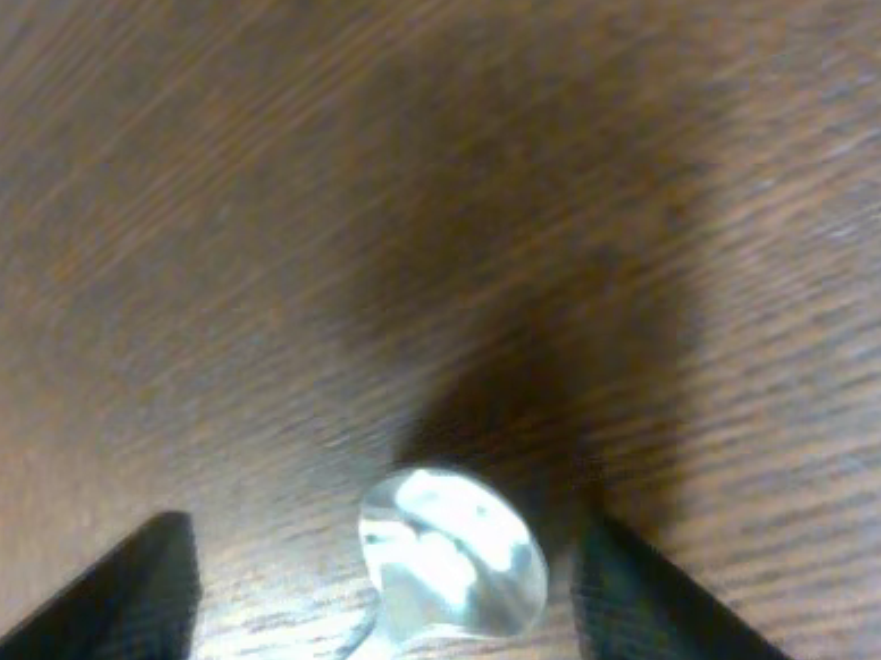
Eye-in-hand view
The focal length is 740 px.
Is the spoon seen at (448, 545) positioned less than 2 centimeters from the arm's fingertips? yes
